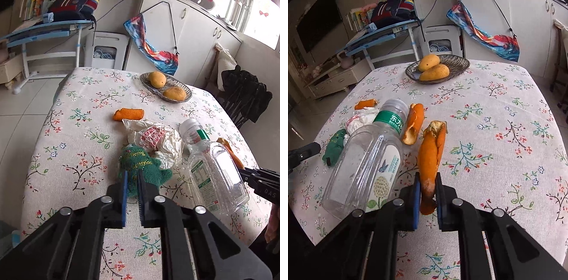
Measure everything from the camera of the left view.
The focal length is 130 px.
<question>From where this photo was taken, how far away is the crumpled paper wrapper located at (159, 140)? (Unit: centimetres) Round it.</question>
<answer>17cm.</answer>
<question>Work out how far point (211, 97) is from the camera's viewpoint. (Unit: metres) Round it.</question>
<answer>0.42m.</answer>
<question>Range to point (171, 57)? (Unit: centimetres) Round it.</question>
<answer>101cm.</answer>
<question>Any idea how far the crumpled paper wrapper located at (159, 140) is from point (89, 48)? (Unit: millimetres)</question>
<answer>1121mm.</answer>
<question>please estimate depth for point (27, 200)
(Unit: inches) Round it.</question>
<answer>4in.</answer>
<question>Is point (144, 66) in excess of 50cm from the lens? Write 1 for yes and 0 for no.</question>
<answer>1</answer>
